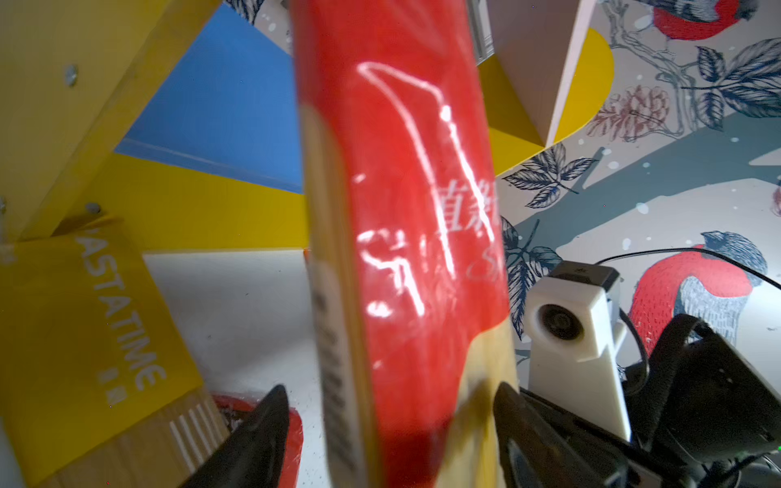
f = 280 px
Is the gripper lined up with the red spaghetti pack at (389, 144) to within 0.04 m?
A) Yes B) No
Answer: B
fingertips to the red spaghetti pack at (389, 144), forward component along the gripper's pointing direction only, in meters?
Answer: 0.010 m.
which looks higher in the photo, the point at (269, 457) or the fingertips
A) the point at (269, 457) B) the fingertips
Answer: B
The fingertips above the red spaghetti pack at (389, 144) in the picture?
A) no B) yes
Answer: A
